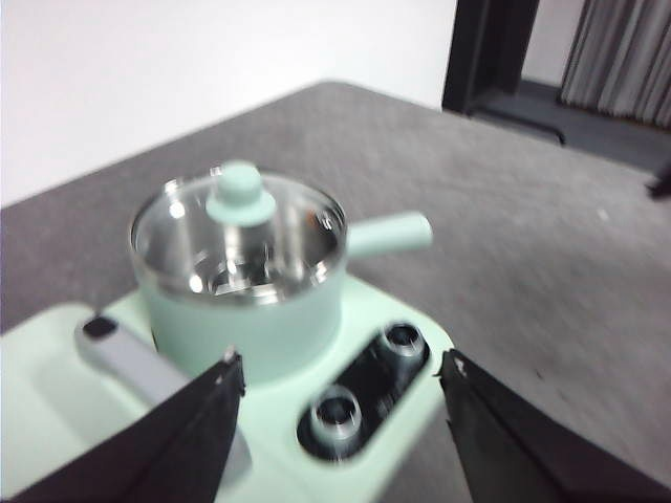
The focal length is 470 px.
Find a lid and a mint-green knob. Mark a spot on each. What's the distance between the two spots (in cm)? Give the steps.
Lid: pixel (259, 225), depth ≈ 33.8 cm
Mint-green knob: pixel (241, 201), depth ≈ 32.7 cm
Offset in the image plane ≈ 1.9 cm
Depth offset = 33.8 - 32.7 = 1.1 cm
Total distance = sqrt(offset in the image plane^2 + depth offset^2) = sqrt(1.9^2 + 1.1^2) = 2.2 cm
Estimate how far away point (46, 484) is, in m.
0.07
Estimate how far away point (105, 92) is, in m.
0.66
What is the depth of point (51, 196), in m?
0.62
